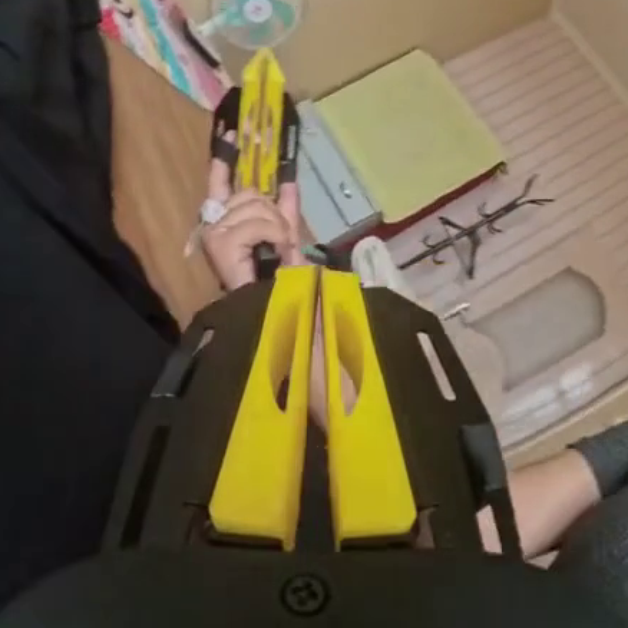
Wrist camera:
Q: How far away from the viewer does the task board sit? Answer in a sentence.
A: I can't see the task board here.
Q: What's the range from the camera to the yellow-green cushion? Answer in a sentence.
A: The image puts the yellow-green cushion at a depth of 2.30 m.
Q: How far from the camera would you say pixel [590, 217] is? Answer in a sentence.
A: Pixel [590, 217] is at a depth of 2.39 m.
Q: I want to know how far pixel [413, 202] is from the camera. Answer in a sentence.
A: Measured from the camera, pixel [413, 202] is 2.30 m away.
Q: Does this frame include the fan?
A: yep
